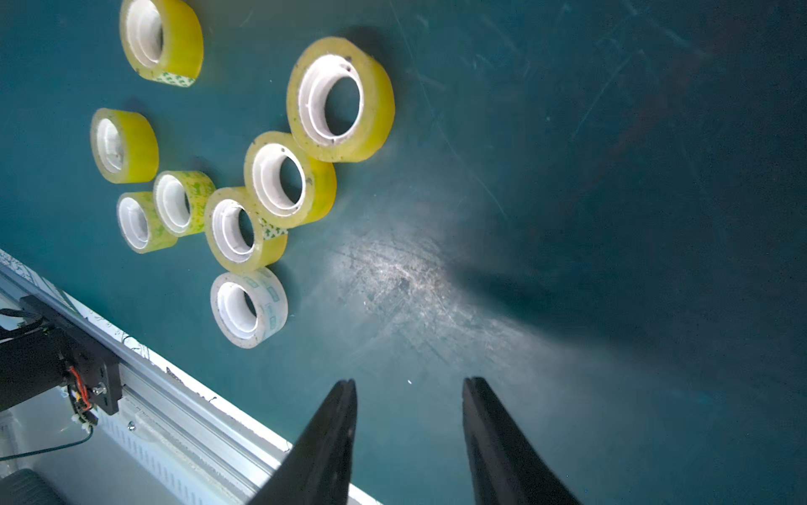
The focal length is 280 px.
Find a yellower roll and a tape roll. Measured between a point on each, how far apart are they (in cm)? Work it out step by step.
Yellower roll: at (275, 146), depth: about 14.6 cm
Tape roll: at (332, 60), depth: about 12.6 cm
Difference across the image: about 4.5 cm
Depth difference = 14.6 - 12.6 = 2.0 cm
Distance = sqrt(difference across the image^2 + depth difference^2) = sqrt(4.5^2 + 2.0^2) = 4.9 cm
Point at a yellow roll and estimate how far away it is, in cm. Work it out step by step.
Location: (239, 256)
Edge pixels: (208, 200), (270, 263)
Apparent size = sqrt((270 - 208)^2 + (263 - 200)^2) = 88 px
Real size: about 5.1 cm
Distance = focal length * real size / apparent size = 280 * 5.1 / 88 = 16.2 cm
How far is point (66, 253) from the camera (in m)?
0.293
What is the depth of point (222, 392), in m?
0.227
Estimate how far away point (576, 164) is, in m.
0.109
